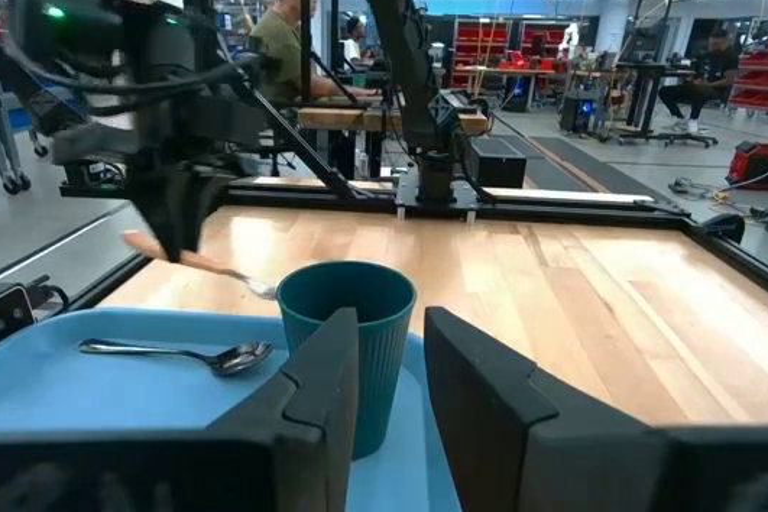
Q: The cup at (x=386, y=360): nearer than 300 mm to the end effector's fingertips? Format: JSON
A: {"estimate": true}
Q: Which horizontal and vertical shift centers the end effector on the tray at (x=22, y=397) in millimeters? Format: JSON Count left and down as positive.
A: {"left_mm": 251, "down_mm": 163}
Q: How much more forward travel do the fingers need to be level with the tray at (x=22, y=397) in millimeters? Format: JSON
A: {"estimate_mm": 181}
